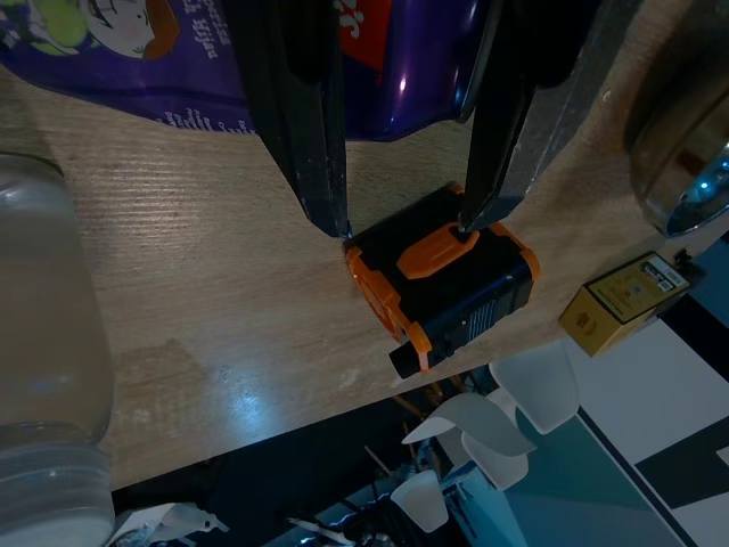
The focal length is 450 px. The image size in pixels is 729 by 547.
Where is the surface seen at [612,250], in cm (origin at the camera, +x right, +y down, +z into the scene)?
(29.6, -3.9, 53.5)

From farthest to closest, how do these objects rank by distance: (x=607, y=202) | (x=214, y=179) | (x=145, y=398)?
(x=607, y=202) > (x=145, y=398) > (x=214, y=179)

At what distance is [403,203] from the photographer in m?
0.276

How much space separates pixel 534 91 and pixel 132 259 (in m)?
0.191

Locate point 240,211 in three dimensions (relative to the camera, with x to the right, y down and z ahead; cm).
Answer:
(-5.8, -3.4, 21.5)

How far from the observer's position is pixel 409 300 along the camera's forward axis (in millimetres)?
244

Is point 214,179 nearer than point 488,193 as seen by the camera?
No

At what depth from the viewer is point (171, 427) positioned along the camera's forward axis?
0.334 meters

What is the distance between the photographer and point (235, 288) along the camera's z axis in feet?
0.837

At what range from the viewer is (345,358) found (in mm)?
393

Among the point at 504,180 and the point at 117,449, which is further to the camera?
the point at 117,449

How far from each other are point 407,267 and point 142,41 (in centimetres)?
16.0

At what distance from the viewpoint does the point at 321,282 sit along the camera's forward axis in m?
0.294

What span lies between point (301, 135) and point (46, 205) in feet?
0.399

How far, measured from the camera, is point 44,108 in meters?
0.146

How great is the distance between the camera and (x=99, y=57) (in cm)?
12.8
